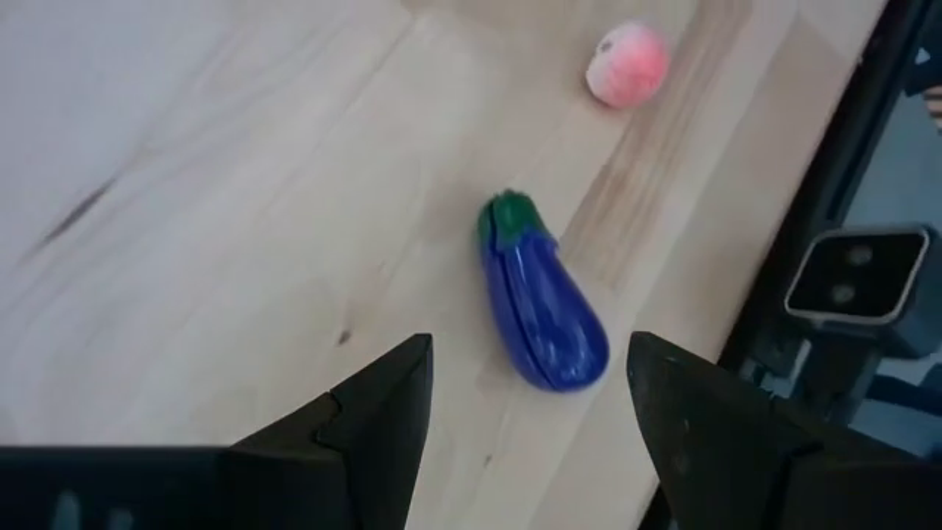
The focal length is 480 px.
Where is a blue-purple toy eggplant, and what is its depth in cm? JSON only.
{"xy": [551, 329], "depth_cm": 15.6}
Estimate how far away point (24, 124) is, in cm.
13.7
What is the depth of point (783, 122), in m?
0.233
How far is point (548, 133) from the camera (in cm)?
19.1
